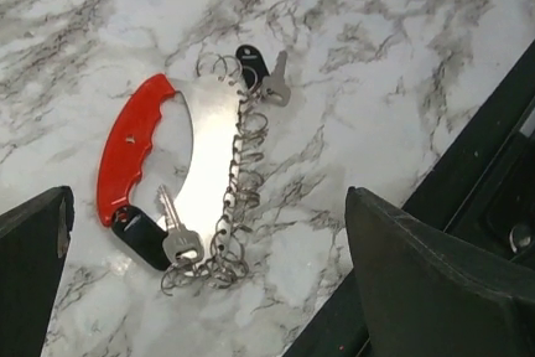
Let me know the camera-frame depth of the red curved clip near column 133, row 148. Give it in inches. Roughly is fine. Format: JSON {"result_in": 13}
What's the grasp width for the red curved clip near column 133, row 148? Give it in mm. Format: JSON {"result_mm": 29}
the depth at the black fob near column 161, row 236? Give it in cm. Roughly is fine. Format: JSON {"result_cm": 29}
